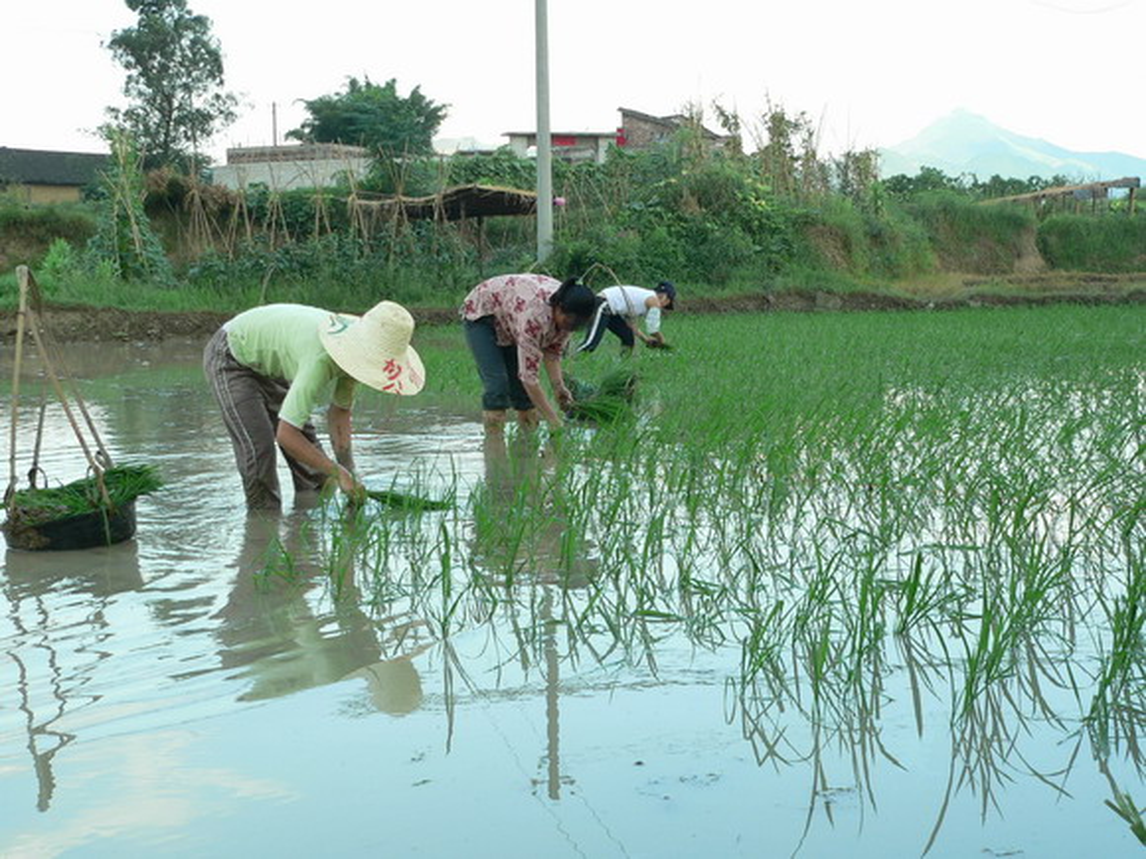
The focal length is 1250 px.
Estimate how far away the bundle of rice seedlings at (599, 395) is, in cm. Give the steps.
Edge pixels: (568, 387), (638, 387)
True size ~ 34.3 cm
Size in pixels = 638 - 568 = 70 px
Distance from the camera = focal length * true size / size in pixels = 1250 * 34.3 / 70 = 612.5 cm
